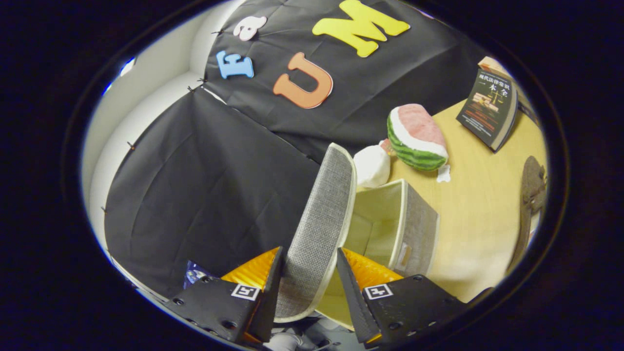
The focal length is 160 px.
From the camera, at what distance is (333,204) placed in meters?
0.15

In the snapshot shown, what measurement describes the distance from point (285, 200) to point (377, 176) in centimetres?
68.2

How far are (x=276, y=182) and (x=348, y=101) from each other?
692 millimetres

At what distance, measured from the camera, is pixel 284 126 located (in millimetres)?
945

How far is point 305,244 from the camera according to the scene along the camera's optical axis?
123 millimetres

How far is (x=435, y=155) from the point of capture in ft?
0.92

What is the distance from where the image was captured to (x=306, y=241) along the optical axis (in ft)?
0.41

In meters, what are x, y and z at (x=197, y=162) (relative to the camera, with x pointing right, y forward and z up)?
(-0.776, 0.803, 0.118)

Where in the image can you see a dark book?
[489,109]

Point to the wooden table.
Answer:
(483,214)

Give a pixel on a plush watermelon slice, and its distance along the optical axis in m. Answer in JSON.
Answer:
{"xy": [417, 139], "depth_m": 0.307}

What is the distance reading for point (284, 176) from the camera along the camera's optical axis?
100.4 cm

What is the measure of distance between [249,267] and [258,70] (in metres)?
1.00

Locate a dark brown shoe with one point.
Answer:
(531, 194)

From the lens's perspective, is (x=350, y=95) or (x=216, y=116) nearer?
(x=350, y=95)

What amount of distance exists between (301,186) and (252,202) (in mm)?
339

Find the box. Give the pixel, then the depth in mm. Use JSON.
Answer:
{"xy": [419, 224], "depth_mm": 192}

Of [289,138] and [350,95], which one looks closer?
[350,95]

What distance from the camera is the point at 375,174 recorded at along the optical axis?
1.489 feet

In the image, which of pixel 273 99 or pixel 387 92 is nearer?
pixel 387 92

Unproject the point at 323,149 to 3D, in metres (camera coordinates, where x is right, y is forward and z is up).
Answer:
(0.047, 0.981, 0.206)

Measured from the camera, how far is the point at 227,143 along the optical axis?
89.2 cm
